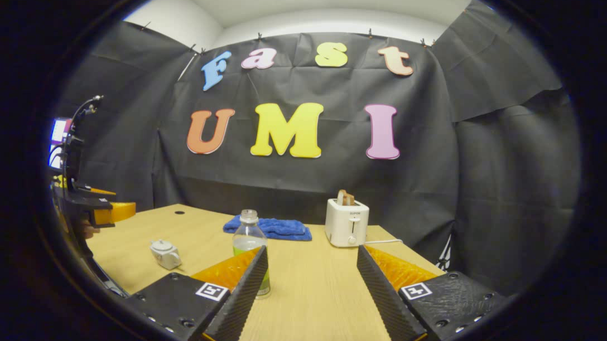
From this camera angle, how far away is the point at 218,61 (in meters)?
1.08

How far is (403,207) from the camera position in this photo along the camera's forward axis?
74.7cm

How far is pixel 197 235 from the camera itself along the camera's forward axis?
55.6cm

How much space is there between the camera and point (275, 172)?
0.87 metres

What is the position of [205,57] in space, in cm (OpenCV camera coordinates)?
(-92.1, -115.6, 112.1)

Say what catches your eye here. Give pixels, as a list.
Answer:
- bottle [250, 247]
- teapot [166, 254]

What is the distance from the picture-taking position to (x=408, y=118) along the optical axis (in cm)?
76.3

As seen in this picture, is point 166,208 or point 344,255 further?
point 166,208

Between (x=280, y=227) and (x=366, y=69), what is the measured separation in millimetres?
1058

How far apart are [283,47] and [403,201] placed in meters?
1.34

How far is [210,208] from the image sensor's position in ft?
3.02

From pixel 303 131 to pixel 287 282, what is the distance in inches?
29.19

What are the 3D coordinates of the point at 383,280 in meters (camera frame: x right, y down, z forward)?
(0.047, 0.076, 0.081)

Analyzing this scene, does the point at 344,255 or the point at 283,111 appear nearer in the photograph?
the point at 344,255

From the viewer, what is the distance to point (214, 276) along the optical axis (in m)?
0.09

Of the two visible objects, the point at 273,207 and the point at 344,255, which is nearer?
the point at 344,255

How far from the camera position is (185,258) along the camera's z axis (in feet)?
1.20

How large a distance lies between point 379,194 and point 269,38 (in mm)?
1472
